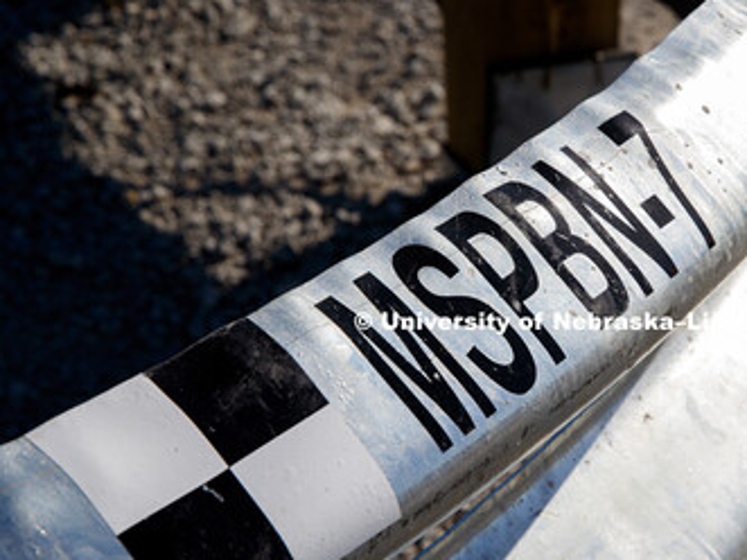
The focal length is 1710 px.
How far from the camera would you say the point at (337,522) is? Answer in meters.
The point at (337,522) sits about 0.622 m away.
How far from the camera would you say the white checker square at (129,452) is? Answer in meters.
The white checker square at (129,452) sits about 0.613 m away.
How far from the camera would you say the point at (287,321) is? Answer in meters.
The point at (287,321) sits about 0.656 m away.
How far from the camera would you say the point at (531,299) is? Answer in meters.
The point at (531,299) sits about 0.688 m away.
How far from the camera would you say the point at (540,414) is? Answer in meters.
The point at (540,414) sits about 0.678 m away.
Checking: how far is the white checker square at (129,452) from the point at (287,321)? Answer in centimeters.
Roughly 8.0 cm in a straight line.
